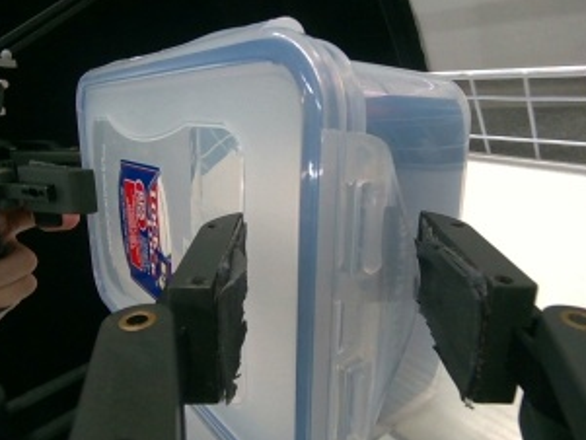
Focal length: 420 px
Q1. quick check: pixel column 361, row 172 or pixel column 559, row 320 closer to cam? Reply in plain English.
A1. Closer: pixel column 559, row 320

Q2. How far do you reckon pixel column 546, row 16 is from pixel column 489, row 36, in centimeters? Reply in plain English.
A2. Around 20.0 cm.

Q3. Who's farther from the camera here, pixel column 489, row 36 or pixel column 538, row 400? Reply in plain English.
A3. Pixel column 489, row 36.

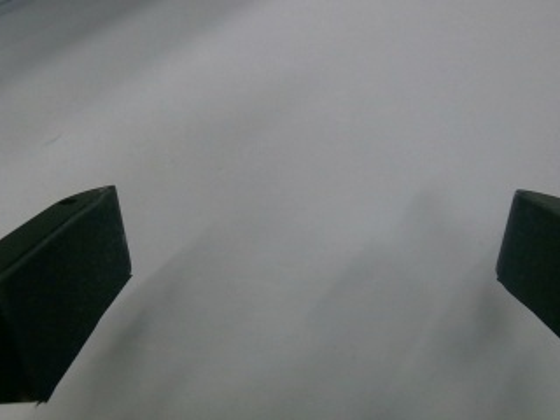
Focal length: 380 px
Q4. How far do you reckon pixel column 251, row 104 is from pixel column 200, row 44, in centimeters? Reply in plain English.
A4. Around 3.8 cm.

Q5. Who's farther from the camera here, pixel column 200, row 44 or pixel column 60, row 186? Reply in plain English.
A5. Pixel column 200, row 44.

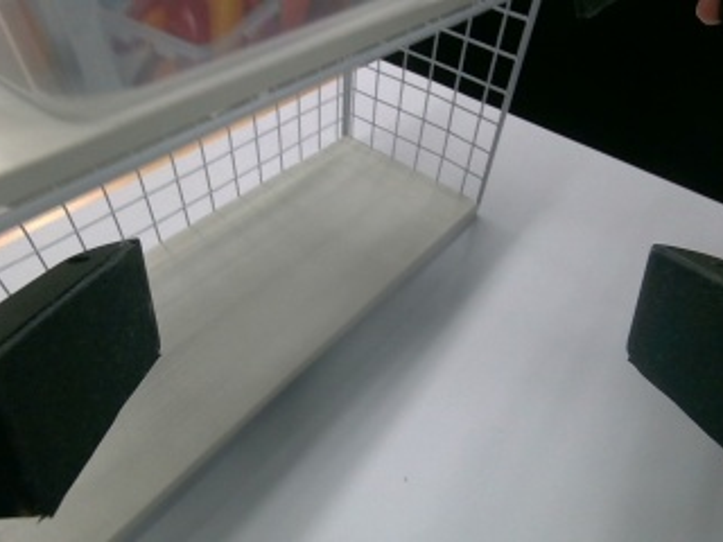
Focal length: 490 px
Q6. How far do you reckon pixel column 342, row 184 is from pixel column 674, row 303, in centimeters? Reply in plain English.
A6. Around 36.8 cm.

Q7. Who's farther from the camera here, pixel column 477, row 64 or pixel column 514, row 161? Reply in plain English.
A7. Pixel column 477, row 64.

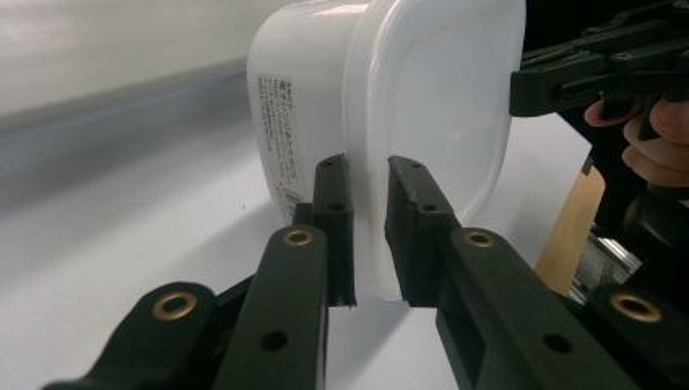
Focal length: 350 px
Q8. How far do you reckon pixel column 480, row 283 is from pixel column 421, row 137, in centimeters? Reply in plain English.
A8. Around 11.2 cm.

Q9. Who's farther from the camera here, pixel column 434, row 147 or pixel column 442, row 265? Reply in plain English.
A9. Pixel column 434, row 147.

